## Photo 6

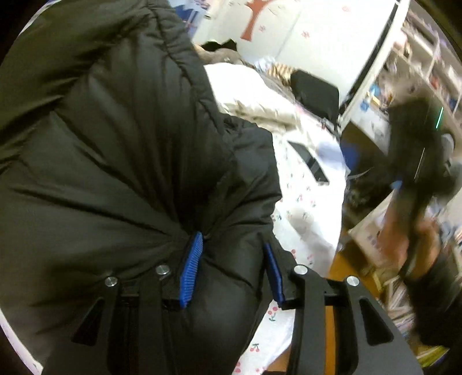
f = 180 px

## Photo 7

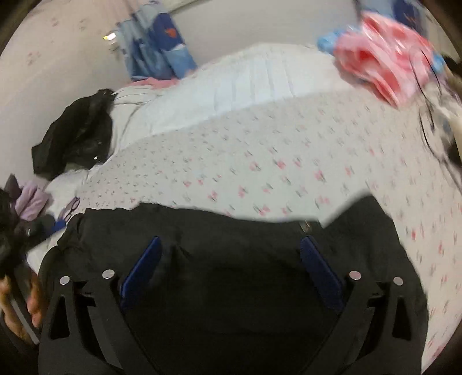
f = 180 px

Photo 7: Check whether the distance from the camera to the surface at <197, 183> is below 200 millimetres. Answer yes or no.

no

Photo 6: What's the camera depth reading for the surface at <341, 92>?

approx. 863 millimetres

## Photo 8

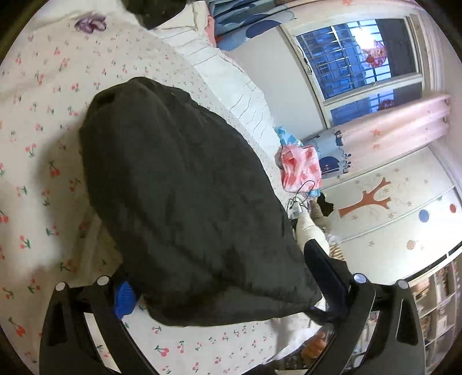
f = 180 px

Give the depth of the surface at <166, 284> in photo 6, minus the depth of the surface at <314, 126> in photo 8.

-1095 millimetres

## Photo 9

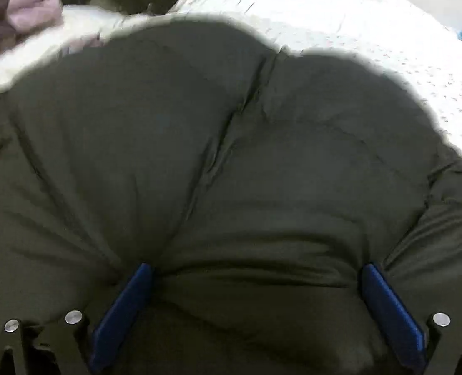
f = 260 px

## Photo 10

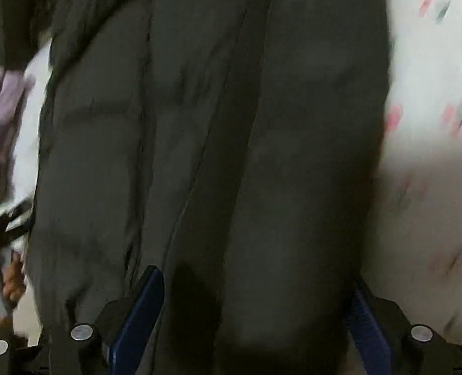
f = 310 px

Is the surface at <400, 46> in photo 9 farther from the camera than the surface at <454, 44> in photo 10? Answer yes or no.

yes

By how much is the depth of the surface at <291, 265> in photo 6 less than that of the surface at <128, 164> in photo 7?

379 millimetres

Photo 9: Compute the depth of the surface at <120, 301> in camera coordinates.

approx. 88 millimetres

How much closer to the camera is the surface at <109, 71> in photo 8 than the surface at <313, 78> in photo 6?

647 millimetres

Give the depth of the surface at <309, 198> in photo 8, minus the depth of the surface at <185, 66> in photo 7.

359 millimetres

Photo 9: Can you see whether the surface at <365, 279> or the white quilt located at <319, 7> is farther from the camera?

the white quilt located at <319, 7>

